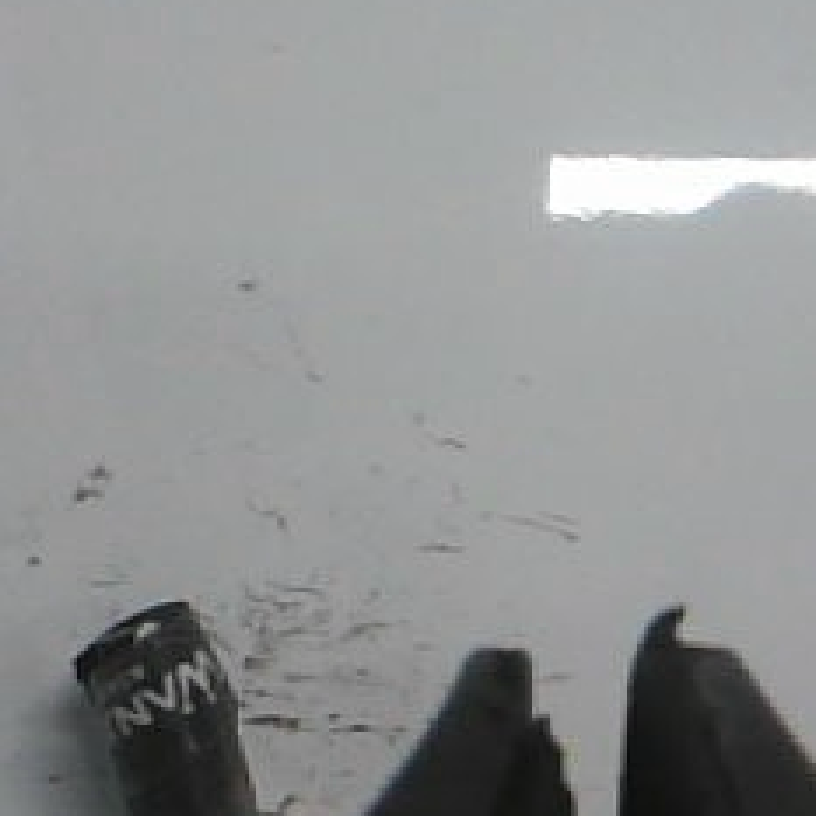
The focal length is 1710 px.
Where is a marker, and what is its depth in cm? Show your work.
Position in the image: (155, 674)
Edges: (129, 808), (244, 767)
Size in the image = √((244 − 129)² + (808 − 767)²) = 122 px
Real size ≈ 1.8 cm
Depth = focal length × real size ÷ size in the image = 1710 × 1.8 ÷ 122 = 25.2 cm
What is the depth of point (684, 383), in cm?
28.9
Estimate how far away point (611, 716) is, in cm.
29.3
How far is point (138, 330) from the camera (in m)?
0.277
